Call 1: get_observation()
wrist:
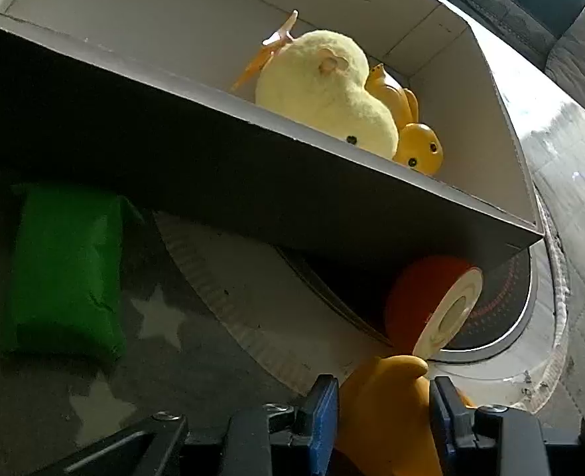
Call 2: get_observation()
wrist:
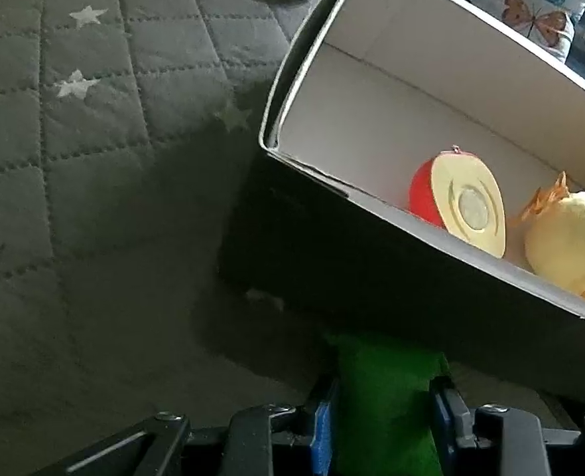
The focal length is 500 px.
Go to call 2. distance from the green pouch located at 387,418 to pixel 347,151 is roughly 0.149 meters
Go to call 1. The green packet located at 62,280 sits 0.139 meters from the camera.
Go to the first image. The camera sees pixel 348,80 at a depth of 0.215 meters.
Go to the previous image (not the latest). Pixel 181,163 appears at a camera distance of 0.167 meters.
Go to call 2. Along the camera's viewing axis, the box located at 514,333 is 0.171 meters out.
